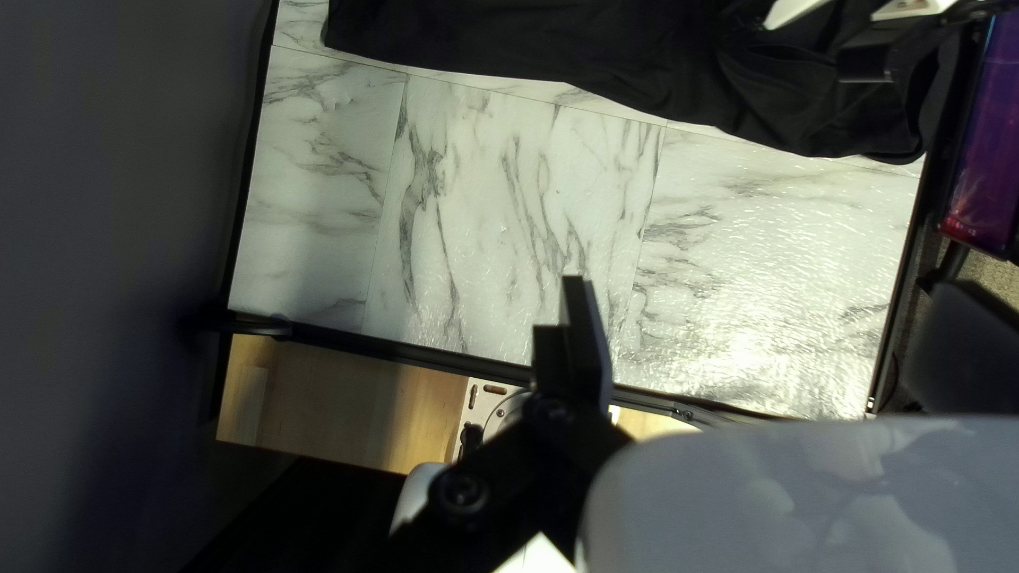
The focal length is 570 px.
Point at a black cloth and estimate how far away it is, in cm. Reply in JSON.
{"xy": [670, 56], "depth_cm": 64.8}
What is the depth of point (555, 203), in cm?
67.3
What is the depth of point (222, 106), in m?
0.624
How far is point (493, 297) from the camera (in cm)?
68.0
